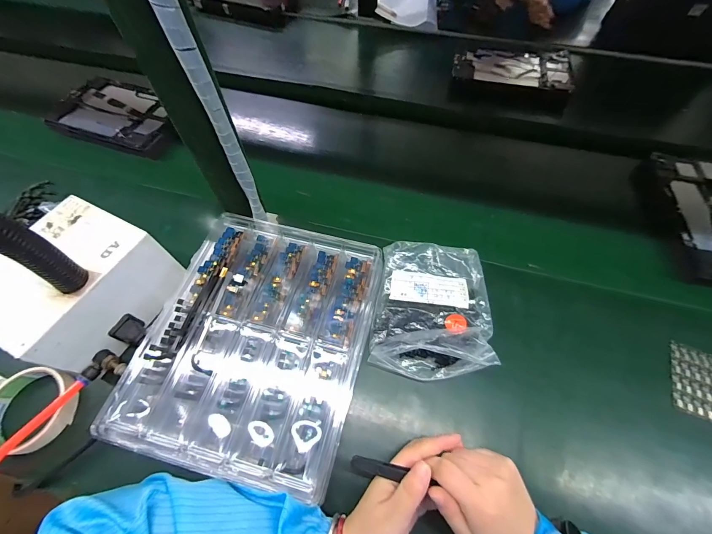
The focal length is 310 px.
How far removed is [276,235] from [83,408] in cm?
29.2

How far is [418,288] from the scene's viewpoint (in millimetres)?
387

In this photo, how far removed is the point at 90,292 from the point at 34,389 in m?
0.183

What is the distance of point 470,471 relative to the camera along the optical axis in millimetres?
256

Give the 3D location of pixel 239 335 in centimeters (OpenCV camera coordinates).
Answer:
(-12.8, 7.5, 34.0)

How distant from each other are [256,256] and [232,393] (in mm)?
164

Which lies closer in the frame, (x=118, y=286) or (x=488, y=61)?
(x=118, y=286)

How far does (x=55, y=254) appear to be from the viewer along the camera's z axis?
0.288 m

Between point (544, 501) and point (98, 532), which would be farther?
point (544, 501)

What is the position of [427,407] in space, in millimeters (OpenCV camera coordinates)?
(81, 157, 347)

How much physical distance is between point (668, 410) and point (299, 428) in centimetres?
40.3

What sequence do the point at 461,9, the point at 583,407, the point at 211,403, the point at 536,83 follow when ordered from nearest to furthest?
1. the point at 211,403
2. the point at 583,407
3. the point at 536,83
4. the point at 461,9

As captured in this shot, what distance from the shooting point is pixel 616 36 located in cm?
74.8

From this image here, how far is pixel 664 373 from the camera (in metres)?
0.359

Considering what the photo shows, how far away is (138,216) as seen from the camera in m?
0.482

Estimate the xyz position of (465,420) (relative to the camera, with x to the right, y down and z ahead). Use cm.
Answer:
(12.2, 17.2, 34.6)

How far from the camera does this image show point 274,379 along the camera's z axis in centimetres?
32.3

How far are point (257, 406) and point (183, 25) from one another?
1.101 ft

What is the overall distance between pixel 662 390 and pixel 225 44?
111.9 cm

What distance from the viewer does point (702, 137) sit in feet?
4.012

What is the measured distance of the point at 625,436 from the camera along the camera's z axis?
0.329 meters

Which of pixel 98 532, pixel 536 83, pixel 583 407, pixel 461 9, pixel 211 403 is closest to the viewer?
pixel 98 532
